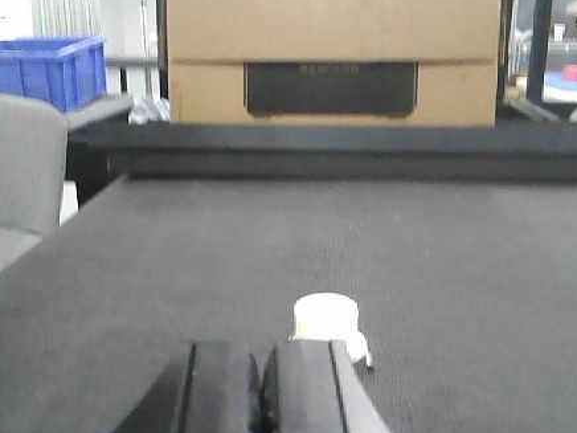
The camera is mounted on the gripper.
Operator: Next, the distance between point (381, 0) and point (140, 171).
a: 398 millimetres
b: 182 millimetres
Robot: a: 398 millimetres
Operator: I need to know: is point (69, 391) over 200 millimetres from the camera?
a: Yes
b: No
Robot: a: Yes
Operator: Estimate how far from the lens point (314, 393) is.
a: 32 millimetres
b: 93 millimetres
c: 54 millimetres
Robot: b: 93 millimetres
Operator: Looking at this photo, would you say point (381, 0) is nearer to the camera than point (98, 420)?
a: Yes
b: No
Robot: b: No
